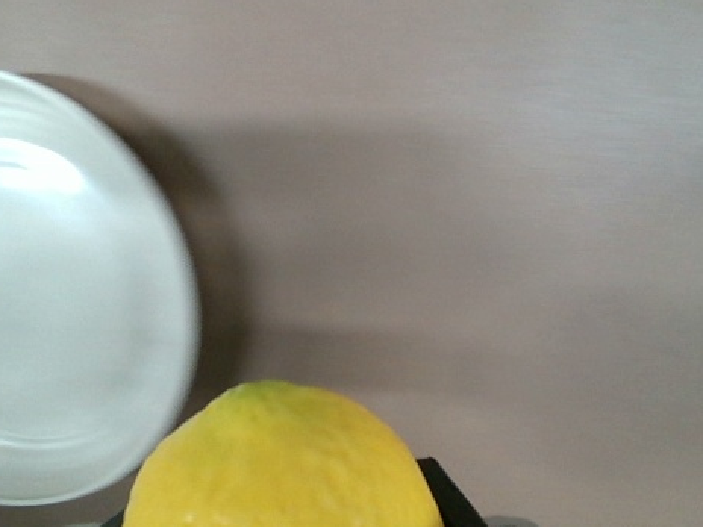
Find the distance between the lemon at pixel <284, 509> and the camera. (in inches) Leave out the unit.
4.1
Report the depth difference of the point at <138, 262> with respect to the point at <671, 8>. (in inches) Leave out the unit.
1.4
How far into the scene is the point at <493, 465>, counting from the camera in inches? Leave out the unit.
10.5
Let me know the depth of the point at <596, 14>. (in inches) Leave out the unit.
8.7
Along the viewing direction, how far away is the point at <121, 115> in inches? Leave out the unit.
9.9
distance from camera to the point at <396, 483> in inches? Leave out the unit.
4.5
